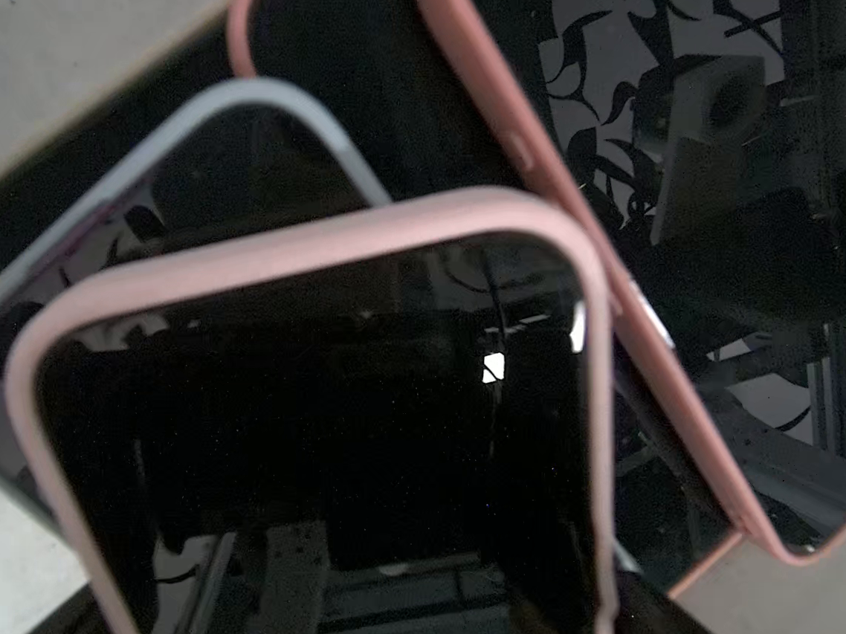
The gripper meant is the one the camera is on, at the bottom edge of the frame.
Looking at the image, how far left or right of the fingertips is the pink-cased phone at pixel column 455, row 20, in millimetres? Tell me briefly.
Answer:
Around 14 millimetres right.
How far ahead of your fingertips is the pink-cased phone at pixel column 455, row 20, counting only the way the gripper faces, in millimetres? Tell me briefly.
Answer:
15 millimetres.
